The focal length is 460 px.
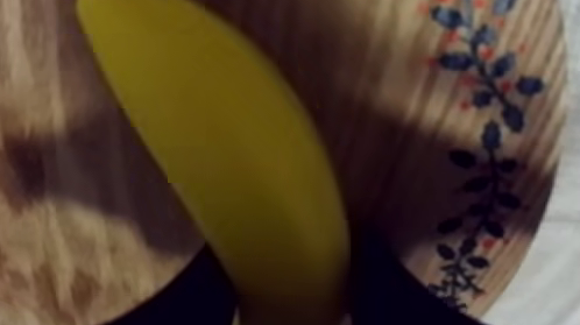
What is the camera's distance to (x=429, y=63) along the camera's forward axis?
0.328 feet

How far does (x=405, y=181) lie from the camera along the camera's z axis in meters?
0.118

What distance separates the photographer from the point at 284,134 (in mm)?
89

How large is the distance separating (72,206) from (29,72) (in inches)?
1.85

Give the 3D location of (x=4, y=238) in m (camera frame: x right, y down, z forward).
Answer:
(-0.110, 0.030, 0.147)

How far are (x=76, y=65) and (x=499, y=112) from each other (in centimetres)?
11.1

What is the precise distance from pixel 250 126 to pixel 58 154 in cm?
7.5

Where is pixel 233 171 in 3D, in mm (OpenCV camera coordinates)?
(-11, 2, 88)

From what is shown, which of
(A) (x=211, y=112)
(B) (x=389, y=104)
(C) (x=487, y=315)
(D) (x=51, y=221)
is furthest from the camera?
(C) (x=487, y=315)

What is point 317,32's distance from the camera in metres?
0.101

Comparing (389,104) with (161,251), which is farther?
(161,251)

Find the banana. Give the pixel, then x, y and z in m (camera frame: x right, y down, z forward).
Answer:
[223, 155], at (-0.013, -0.001, 0.087)

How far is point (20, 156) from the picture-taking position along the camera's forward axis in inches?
4.99

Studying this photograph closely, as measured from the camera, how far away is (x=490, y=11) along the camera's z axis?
90 mm

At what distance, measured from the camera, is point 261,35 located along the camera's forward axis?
0.103 m

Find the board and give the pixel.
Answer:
[22,62]

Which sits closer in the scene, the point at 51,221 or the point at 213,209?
the point at 213,209

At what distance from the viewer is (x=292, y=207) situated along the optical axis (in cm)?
9.2

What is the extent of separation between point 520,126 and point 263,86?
0.216 feet
